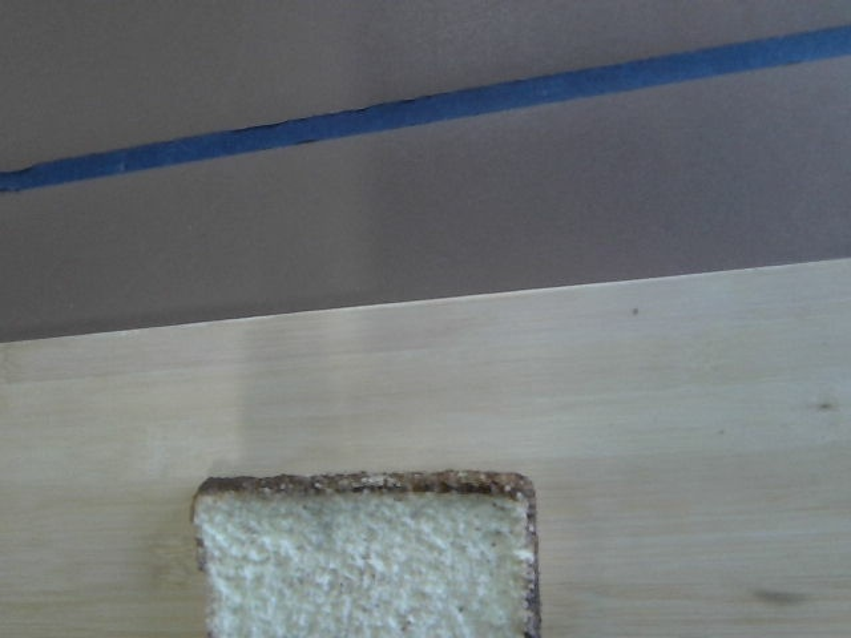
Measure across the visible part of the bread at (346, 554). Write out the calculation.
Physical size ≈ 11.3 cm
Edge pixels: (198, 554), (536, 554)
Apparent size = 536 − 198 = 338 px
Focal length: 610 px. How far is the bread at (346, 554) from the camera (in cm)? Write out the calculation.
Distance from the camera = focal length × physical size ÷ apparent size = 610 × 11.3 ÷ 338 = 20.4 cm
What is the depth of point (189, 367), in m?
0.220
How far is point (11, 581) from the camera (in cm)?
22.0
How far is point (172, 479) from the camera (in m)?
0.216
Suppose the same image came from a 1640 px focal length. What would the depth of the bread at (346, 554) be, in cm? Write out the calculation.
Distance from the camera = focal length × physical size ÷ apparent size = 1640 × 11.3 ÷ 338 = 54.8 cm
